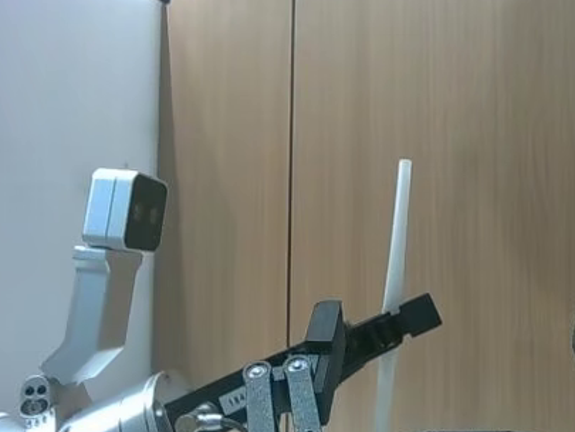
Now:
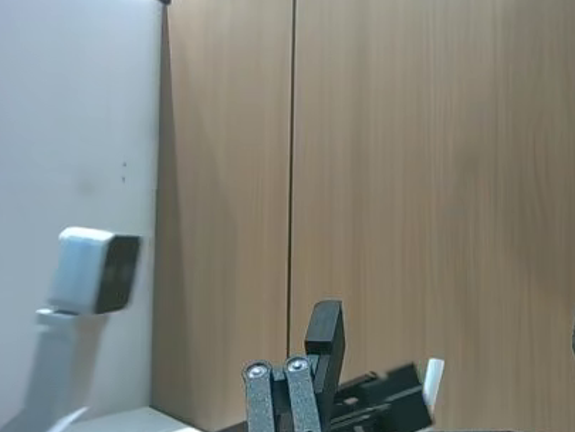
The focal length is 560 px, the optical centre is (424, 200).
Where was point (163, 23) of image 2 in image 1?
[163, 22]
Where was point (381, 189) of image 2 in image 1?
[380, 188]
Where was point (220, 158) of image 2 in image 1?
[220, 157]
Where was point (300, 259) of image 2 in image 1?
[299, 258]
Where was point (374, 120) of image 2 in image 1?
[373, 118]
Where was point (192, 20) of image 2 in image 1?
[191, 19]
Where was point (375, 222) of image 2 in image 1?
[375, 221]
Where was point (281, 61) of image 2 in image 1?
[281, 60]
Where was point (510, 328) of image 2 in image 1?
[509, 327]
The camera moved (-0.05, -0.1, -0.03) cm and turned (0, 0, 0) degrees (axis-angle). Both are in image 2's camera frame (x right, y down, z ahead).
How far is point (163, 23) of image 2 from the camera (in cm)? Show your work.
Same point in image 1: (163, 22)
Lens distortion: small
Corrected for the turn = (163, 22) rotated by (0, 0, 0) degrees = (163, 22)
Disparity in y = 22 - 23 = -1 px, too small to triangulate
Depth by eye: about 89.2 cm
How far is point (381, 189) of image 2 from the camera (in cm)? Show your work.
Same point in image 1: (380, 188)
Lens distortion: small
Corrected for the turn = (380, 188) rotated by (0, 0, 0) degrees = (380, 188)
Disparity in x = 380 - 381 = -1 px, too small to triangulate
Depth by eye: about 57.4 cm
